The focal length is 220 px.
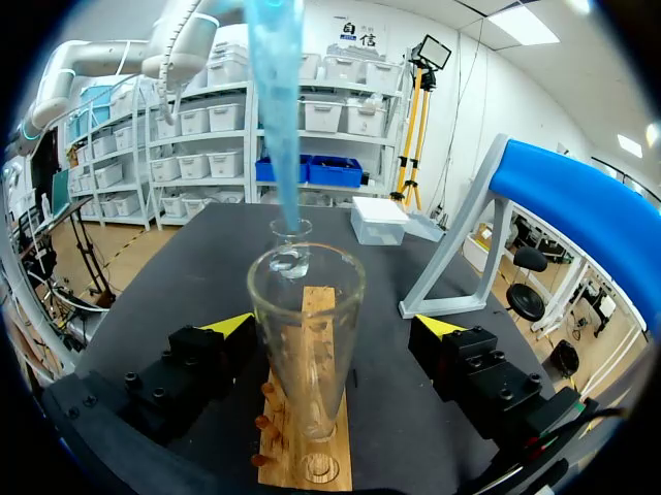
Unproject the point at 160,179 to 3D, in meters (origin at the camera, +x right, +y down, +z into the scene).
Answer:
(-1.719, -0.604, 1.572)

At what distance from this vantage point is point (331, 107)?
1338mm

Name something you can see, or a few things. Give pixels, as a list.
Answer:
- clear test tube [306, 341]

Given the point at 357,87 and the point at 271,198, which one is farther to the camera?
the point at 271,198

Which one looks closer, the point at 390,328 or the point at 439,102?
the point at 390,328

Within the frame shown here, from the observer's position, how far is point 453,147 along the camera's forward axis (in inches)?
81.80

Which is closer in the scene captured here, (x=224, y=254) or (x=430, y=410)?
(x=430, y=410)

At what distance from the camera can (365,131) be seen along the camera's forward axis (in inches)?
58.92

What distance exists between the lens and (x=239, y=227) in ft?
1.584

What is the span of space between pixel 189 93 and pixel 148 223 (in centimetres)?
147.1

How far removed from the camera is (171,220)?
180.8cm

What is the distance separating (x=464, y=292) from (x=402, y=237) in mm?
183

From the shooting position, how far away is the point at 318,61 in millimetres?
1219

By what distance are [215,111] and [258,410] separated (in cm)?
195.5

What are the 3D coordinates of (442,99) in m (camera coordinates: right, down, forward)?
(1.167, -1.543, 1.789)

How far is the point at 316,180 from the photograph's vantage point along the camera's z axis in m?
1.651

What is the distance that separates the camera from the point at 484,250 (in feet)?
5.539
